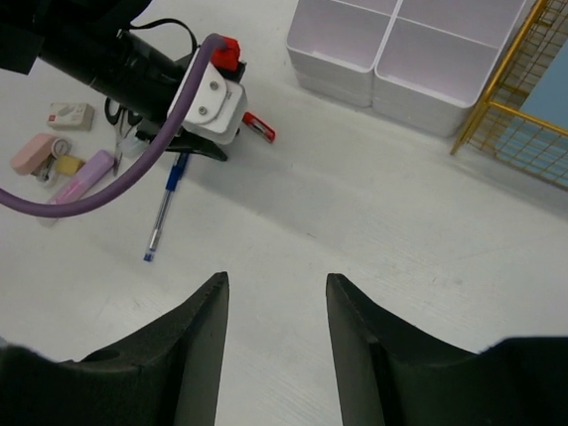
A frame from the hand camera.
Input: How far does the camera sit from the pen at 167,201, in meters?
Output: 0.447
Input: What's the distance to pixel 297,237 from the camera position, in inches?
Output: 16.1
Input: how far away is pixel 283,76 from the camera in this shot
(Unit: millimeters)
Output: 459
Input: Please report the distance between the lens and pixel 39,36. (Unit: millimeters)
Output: 250
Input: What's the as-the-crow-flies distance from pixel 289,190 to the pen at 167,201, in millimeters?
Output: 142
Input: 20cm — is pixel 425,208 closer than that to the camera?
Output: no
